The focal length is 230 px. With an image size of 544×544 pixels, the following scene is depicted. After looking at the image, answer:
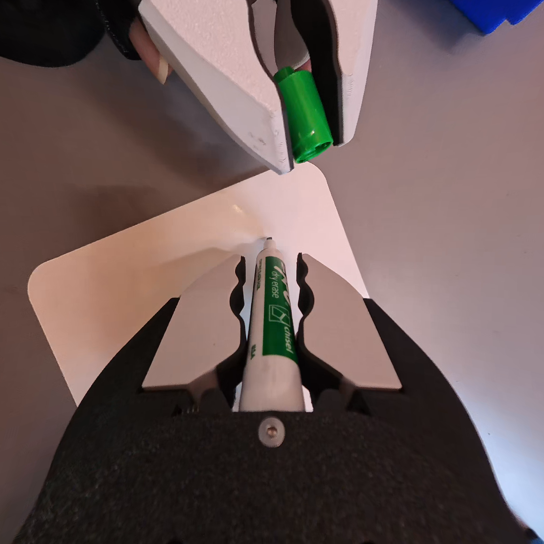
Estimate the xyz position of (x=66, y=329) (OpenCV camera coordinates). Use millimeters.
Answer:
(-151, 42, 168)

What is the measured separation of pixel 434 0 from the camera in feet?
0.53

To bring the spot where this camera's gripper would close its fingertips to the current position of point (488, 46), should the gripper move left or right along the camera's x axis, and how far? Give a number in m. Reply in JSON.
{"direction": "right", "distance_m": 0.154}

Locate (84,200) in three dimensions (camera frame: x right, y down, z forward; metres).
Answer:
(-0.136, -0.052, 0.166)

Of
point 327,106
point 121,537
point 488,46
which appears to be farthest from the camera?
point 488,46

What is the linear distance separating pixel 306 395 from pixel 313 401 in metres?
0.05

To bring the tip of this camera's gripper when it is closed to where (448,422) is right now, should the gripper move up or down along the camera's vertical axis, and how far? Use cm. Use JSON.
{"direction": "down", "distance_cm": 4.4}

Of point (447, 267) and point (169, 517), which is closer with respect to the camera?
point (169, 517)

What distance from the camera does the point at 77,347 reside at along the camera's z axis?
16.8cm

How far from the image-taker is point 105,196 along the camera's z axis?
0.544 feet

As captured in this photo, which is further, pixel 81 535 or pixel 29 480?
pixel 29 480

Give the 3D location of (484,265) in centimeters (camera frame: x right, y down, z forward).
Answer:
(15.7, -0.5, 16.8)

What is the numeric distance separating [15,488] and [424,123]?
0.41 metres

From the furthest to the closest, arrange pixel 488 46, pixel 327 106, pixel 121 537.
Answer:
pixel 488 46, pixel 327 106, pixel 121 537

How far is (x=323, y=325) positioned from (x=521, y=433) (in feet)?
0.72

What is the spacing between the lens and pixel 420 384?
0.06 m

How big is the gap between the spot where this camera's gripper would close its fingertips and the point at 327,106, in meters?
0.08

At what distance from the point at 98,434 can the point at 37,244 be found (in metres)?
0.18

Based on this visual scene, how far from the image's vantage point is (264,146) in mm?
77

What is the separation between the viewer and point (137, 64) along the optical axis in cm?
16.2

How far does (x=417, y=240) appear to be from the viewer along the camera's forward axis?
16.8 cm

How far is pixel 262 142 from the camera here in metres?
0.08

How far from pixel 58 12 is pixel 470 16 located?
274mm

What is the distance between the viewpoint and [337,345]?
7.4cm

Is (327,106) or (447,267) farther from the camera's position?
(447,267)

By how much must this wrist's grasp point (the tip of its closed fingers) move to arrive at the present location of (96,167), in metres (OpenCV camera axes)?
(-0.127, -0.068, 0.021)

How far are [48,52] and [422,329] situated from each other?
1.069 feet
